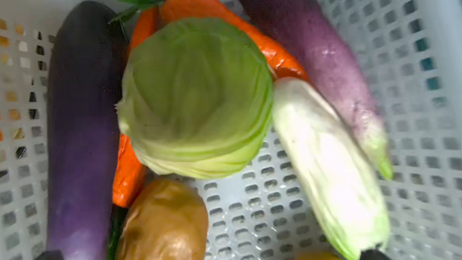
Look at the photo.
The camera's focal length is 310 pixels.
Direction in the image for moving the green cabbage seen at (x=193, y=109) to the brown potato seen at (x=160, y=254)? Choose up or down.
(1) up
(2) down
(2)
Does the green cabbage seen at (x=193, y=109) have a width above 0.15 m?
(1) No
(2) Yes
(1)
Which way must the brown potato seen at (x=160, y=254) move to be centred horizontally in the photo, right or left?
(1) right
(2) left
(1)
